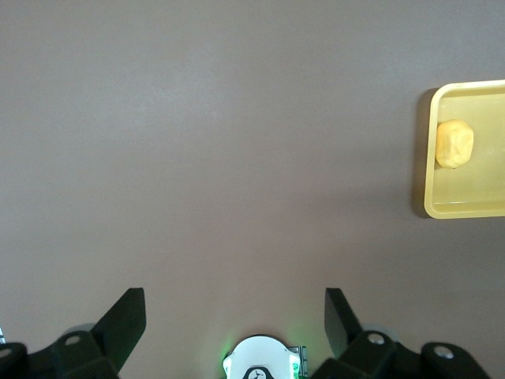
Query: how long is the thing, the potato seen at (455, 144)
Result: Tip to tip, the potato seen at (455, 144) measures about 9.2 cm.
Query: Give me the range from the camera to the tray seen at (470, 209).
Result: The tray seen at (470, 209) appears at a camera distance of 61.8 cm.
